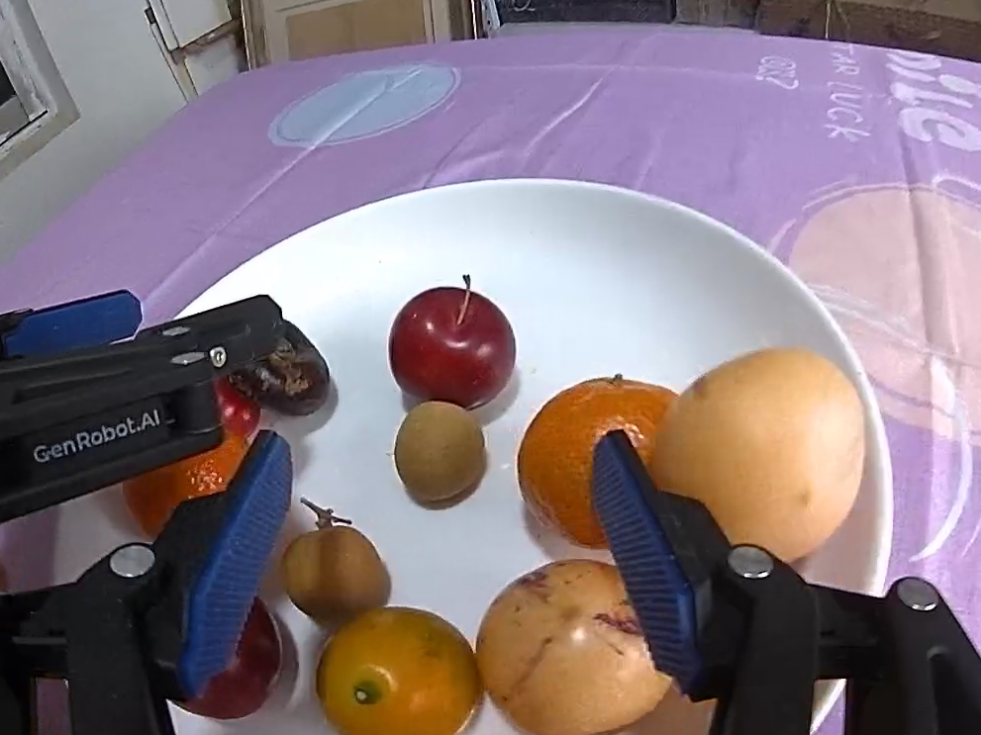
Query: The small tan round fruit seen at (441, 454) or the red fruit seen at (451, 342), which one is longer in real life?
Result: the red fruit
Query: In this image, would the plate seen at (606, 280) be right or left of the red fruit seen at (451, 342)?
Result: right
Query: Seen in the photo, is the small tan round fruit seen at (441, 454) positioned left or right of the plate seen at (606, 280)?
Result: left
